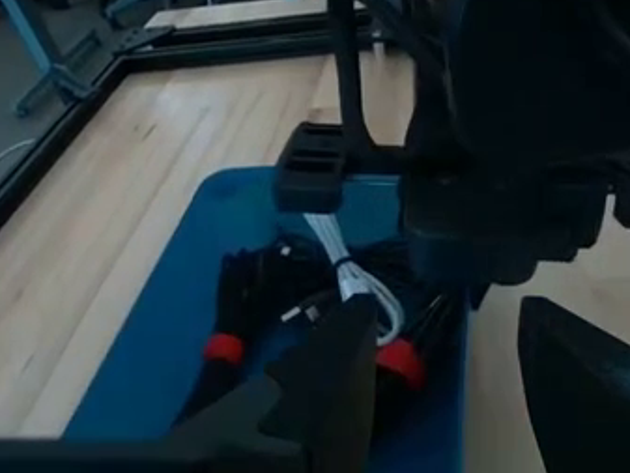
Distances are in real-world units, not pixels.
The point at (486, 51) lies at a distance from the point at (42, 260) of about 18.3 inches.
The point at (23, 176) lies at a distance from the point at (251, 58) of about 10.8 inches.
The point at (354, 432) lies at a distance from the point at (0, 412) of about 15.6 inches.
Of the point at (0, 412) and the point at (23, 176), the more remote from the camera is the point at (23, 176).
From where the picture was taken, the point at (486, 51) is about 5.5 inches away.
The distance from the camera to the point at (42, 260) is 20.6 inches.
